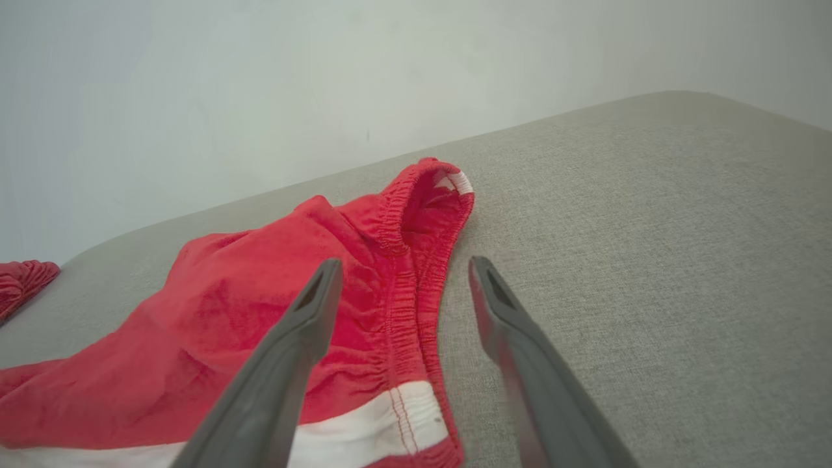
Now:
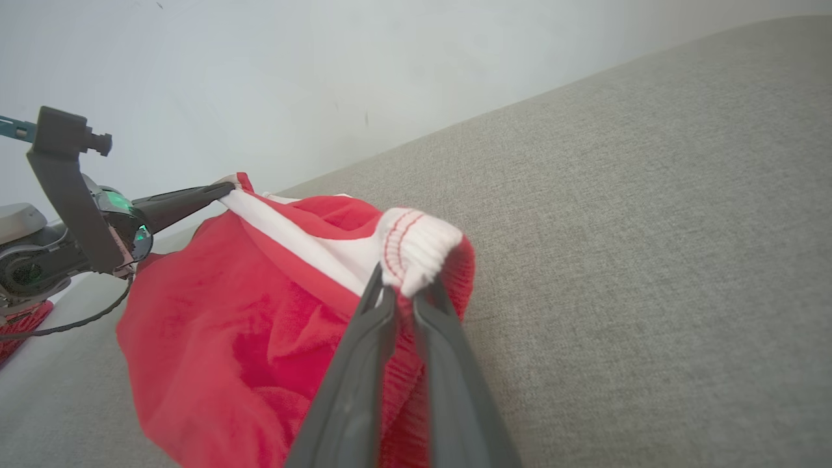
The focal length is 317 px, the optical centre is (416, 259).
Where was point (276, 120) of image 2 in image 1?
[292, 128]
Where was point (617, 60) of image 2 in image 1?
[565, 111]
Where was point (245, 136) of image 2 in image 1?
[262, 139]
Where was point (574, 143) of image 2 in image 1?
[526, 155]
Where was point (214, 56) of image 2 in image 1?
[247, 70]
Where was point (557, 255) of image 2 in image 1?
[511, 209]
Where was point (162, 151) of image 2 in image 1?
[181, 144]
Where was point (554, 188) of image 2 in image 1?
[511, 178]
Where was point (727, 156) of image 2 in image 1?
[610, 163]
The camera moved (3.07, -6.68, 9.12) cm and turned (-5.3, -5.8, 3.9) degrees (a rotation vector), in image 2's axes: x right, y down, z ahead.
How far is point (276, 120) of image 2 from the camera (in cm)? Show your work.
In image 1: (292, 128)
Lens distortion: small
Corrected for the turn = (292, 128) rotated by (5.3, 5.8, -3.9) degrees = (314, 106)
Parallax in x = 314 − 276 = 38 px
Pixels from centre = 314 − 416 = -102 px
Depth = (focal length × move right − pixels from centre × move ahead) / parallax = (317 × 3.07 − (-102) × 9.12) / 38 = (973.19 − (-930.24)) / 38 = 1903.43 / 38 = 50.1 cm
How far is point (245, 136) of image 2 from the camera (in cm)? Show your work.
In image 1: (262, 139)
Lens distortion: small
Corrected for the turn = (262, 139) rotated by (5.3, 5.8, -3.9) degrees = (286, 120)
Parallax in x = 286 − 245 = 41 px
Pixels from centre = 286 − 416 = -130 px
Depth = (focal length × move right − pixels from centre × move ahead) / parallax = (317 × 3.07 − (-130) × 9.12) / 41 = (973.19 − (-1185.6)) / 41 = 2158.79 / 41 = 52.7 cm
